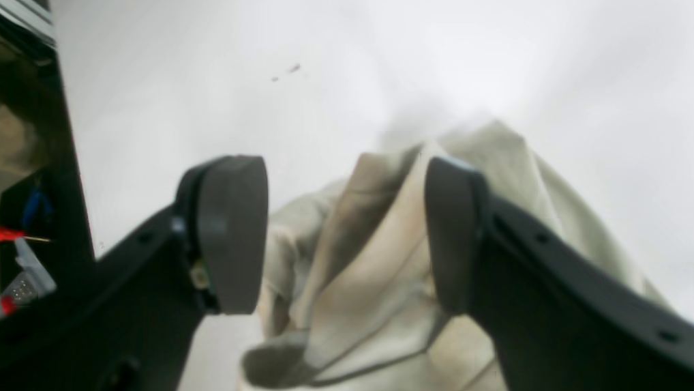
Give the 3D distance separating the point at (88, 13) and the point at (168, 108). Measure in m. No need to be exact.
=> I'd say 0.16 meters.
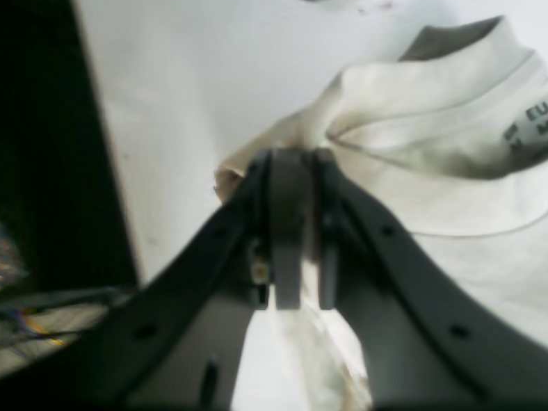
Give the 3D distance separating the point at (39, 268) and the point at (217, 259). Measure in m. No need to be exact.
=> I'd say 0.57 meters.
